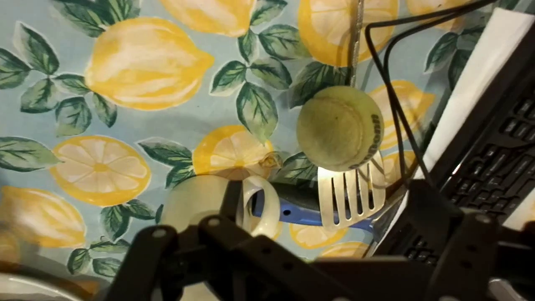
So how far away from us is the blue handle located at (300,214) in this picture?
[A] 28.5 centimeters [B] 17.3 centimeters
Answer:
A
how wide the yellow-green tennis ball located at (340,128) is?
[A] 2.7 centimeters [B] 4.1 centimeters [C] 1.7 centimeters [D] 6.2 centimeters
Answer:
D
Give the 3D distance separating the slotted metal spatula located at (351,198) and the yellow-green tennis ball located at (340,128).
[A] 10.8 centimeters [B] 19.1 centimeters [C] 6.1 centimeters [D] 33.9 centimeters
Answer:
A
